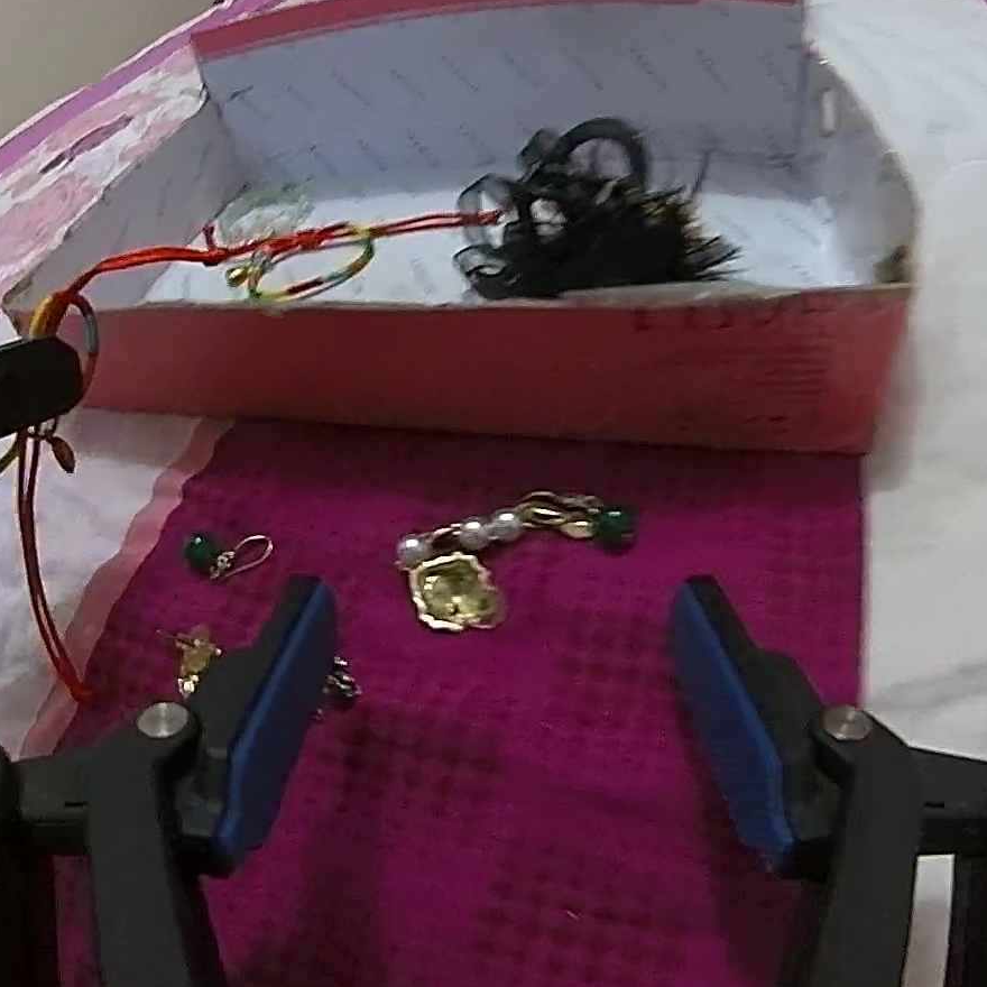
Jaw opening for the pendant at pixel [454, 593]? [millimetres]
18 millimetres.

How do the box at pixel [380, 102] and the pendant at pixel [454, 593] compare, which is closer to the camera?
The pendant.

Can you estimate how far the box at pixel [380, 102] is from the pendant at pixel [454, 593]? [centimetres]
22 centimetres.

